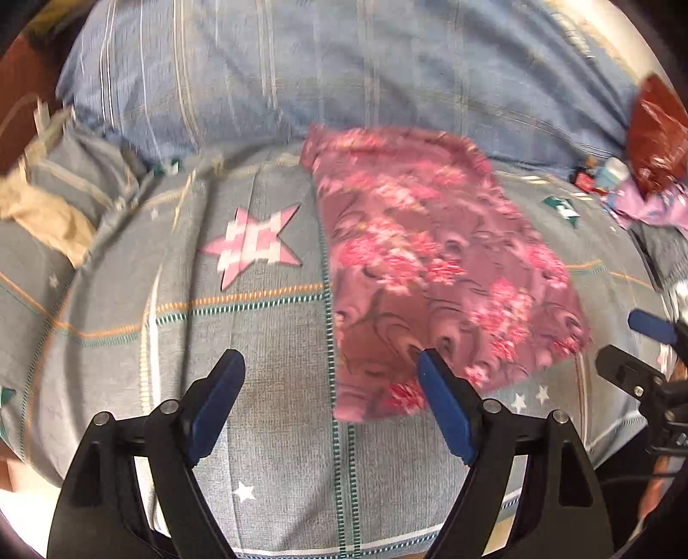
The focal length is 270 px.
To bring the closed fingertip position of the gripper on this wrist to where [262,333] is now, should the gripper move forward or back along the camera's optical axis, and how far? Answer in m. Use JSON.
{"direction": "forward", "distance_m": 0.054}

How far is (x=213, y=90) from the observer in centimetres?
28.5

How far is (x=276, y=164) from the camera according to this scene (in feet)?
1.078

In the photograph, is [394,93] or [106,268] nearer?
[106,268]

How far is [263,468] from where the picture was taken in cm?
13.0

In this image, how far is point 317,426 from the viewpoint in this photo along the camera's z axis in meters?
0.148

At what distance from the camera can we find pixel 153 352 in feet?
0.542

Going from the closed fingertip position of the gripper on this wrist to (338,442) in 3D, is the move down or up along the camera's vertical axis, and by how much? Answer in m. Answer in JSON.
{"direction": "down", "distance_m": 0.064}

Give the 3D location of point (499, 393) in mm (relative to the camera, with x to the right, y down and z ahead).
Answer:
(114, 77, 145)

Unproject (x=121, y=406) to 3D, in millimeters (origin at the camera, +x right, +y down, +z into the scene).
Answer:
(-163, 97, 139)

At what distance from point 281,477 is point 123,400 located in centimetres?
13.4

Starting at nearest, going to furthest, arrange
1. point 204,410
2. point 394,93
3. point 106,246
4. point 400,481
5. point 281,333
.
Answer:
point 204,410 → point 400,481 → point 281,333 → point 106,246 → point 394,93

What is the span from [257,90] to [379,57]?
0.184 metres

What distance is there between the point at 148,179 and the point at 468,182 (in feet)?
1.479

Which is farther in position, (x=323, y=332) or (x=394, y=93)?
(x=394, y=93)

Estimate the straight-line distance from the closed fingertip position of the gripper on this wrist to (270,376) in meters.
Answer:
0.061

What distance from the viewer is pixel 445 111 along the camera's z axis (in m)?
0.330

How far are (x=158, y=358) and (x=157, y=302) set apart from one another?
0.051 m

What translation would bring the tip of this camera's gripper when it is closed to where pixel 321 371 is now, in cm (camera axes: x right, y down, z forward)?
(-0.7, 2.5, 3.8)

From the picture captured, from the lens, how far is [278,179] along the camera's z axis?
303 millimetres

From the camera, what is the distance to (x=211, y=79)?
10.75 inches

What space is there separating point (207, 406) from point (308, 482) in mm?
103

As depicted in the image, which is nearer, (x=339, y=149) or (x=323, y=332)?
(x=323, y=332)

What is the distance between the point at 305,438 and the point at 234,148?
39.2cm

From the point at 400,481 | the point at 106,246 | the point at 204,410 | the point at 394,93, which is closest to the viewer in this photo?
the point at 204,410

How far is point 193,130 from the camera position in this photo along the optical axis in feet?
1.048

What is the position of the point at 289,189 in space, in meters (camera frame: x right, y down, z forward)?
(-0.051, -0.105, 0.288)
